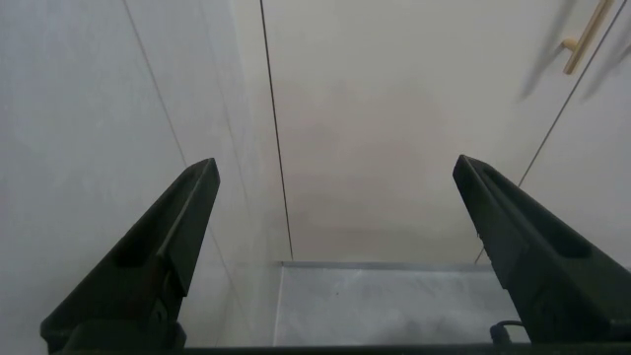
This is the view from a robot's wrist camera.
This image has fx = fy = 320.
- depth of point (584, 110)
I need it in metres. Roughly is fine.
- The depth is 0.40m.
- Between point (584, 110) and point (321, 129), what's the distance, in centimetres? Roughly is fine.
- 34cm
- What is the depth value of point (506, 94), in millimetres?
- Estimated at 406mm.
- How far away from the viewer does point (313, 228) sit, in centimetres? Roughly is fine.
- Maybe 64cm.
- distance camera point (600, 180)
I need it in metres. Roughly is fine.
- Close to 0.48m.
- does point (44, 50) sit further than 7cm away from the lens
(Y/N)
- Y
